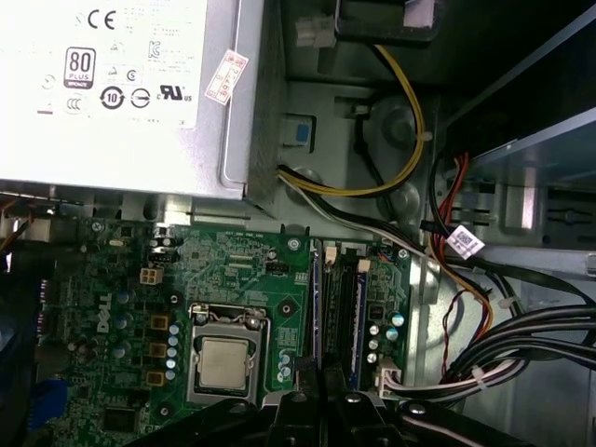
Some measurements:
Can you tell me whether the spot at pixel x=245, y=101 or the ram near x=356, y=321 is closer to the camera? spot at pixel x=245, y=101
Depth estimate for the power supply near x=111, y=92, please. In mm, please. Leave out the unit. 106
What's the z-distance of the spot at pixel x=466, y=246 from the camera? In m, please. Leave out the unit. 0.168
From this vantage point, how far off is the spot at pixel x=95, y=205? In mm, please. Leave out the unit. 248
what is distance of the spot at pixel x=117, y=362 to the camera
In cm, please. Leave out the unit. 24.4
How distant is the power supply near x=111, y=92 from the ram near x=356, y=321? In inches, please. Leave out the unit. 7.2
